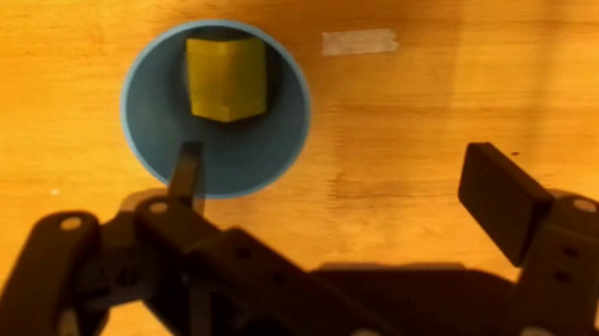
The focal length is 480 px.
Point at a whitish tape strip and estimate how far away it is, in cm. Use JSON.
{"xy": [369, 41], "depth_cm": 27.1}
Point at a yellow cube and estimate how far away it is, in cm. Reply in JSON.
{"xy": [225, 62], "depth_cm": 24.2}
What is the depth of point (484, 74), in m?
0.275
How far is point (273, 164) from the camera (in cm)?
21.2
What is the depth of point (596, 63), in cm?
27.0
